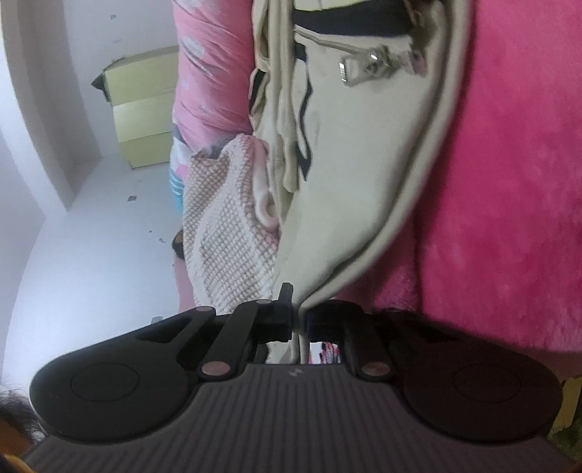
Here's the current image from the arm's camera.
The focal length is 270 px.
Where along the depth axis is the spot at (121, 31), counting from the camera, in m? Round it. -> 1.67 metres
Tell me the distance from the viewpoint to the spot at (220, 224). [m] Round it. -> 0.53 metres
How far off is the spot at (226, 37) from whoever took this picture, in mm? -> 526 millimetres
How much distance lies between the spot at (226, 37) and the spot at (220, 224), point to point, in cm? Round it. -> 46 centimetres
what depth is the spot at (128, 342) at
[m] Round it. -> 0.06 metres
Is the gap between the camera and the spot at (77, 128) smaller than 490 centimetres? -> Yes
